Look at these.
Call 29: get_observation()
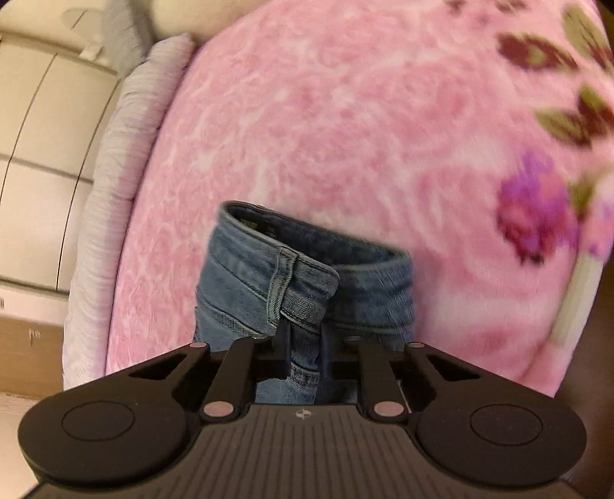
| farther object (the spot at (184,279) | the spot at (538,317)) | The spot at (184,279) |
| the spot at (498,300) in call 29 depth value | 13 cm |
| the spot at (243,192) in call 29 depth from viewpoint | 32 cm |
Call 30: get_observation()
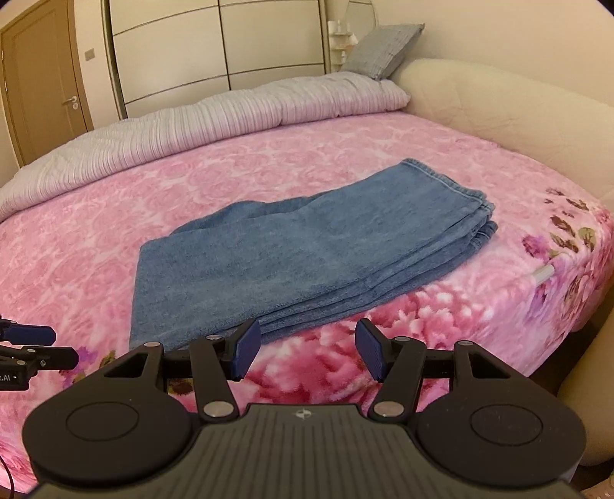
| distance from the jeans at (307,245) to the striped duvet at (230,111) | 80 cm |
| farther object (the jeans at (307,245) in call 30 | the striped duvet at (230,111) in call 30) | The striped duvet |
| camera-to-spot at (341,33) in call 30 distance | 158 cm |
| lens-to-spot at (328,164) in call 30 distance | 64 cm |
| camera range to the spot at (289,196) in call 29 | 26 cm |
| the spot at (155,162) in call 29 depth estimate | 68 cm |
